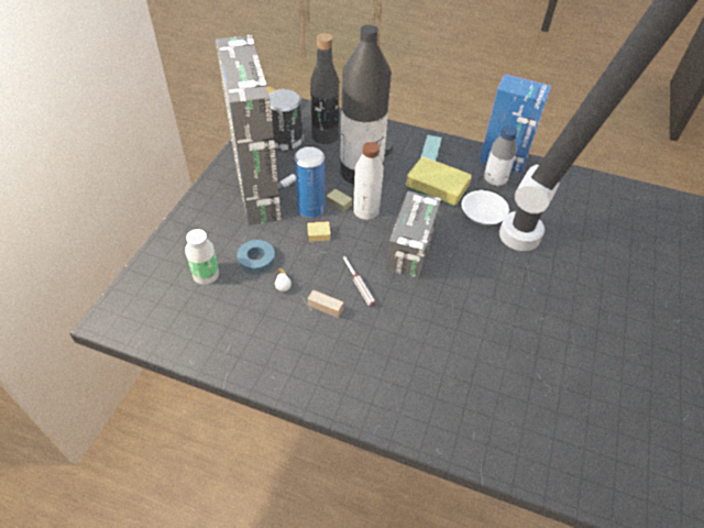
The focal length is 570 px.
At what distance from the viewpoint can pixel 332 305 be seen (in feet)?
3.10

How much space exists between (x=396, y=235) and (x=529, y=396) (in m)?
0.33

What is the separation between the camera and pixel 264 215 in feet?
3.53

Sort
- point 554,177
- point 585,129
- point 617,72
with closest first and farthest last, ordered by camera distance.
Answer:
point 617,72 < point 585,129 < point 554,177

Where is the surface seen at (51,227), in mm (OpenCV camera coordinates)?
(-655, -80, 1248)

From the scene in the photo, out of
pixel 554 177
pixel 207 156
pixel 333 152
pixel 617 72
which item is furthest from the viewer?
pixel 207 156

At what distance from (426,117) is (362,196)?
1780 millimetres

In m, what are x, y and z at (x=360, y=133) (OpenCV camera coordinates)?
(0.015, -0.243, 1.069)

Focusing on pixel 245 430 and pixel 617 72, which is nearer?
pixel 617 72

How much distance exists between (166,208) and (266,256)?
77.8cm

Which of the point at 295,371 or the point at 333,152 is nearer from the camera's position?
the point at 295,371

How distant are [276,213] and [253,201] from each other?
0.185ft

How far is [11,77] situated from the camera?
104.4 centimetres

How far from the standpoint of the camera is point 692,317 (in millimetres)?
979

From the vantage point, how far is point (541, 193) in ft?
3.14

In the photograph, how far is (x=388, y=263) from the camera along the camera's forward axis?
101.0 cm

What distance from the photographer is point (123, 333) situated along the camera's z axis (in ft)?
3.03

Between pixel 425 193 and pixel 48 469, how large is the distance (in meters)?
1.30

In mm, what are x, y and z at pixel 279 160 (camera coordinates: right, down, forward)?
(-152, -220, 1212)

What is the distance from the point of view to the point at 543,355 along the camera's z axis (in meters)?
0.92

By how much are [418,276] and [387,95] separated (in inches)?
13.04

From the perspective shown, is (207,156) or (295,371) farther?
(207,156)

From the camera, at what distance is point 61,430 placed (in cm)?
149.3
